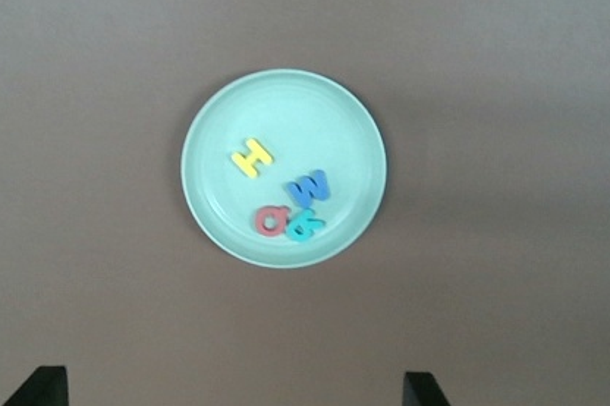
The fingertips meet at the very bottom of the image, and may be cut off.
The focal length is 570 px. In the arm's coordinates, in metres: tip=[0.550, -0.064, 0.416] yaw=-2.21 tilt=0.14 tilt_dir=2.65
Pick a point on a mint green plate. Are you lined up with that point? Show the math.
Mint green plate: pixel (302, 116)
Spot straight below the gripper: (253, 152)
Gap right in the picture ≈ 0.050 m
Gap up in the picture ≈ 0.036 m
Picture right, in the arm's axes = (cos(yaw), sin(yaw)) = (cos(-2.21), sin(-2.21)) = (-0.597, -0.803)
Picture up, in the arm's axes = (-sin(yaw), cos(yaw)) = (0.803, -0.597)
Move = gap right * picture right + gap up * picture up = 0.050 * (-0.597, -0.803) + 0.036 * (0.803, -0.597) = (-0.001, -0.062) m
Target = tip + move = (0.550, -0.064) + (-0.001, -0.062) = (0.549, -0.126) m
Distance to move = sqrt((-0.001)^2 + (-0.062)^2) = 0.062 m
Lined up (within 0.02 m)? 0.062 >= 0.02, so no
